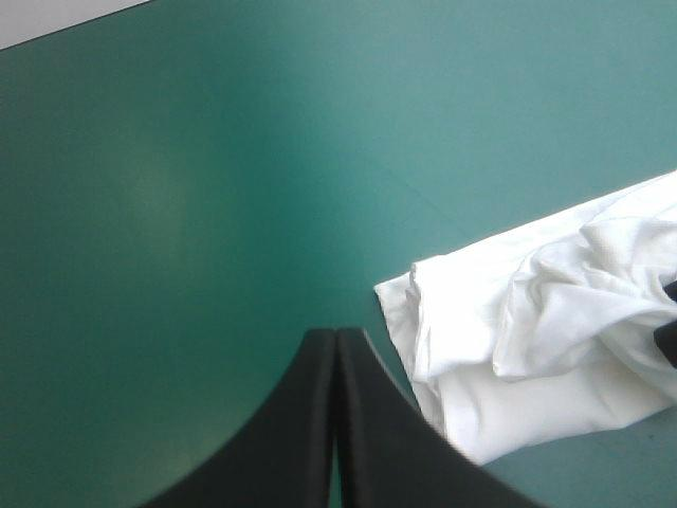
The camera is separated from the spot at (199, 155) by 16.6 inches.
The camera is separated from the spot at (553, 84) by 15.6 inches.
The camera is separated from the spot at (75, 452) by 14.5 inches.
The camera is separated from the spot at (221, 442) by 14.0 inches.
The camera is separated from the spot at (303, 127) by 16.3 inches.
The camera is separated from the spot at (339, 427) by 4.0 inches.
